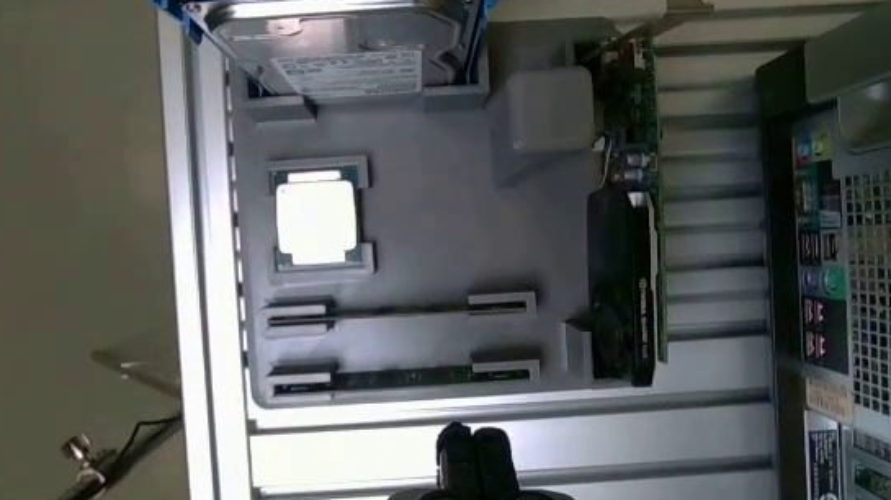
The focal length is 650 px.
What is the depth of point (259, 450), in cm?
36.9
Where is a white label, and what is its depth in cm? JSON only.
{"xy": [362, 74], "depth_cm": 29.0}
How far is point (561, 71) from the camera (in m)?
0.22
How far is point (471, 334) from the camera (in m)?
0.35
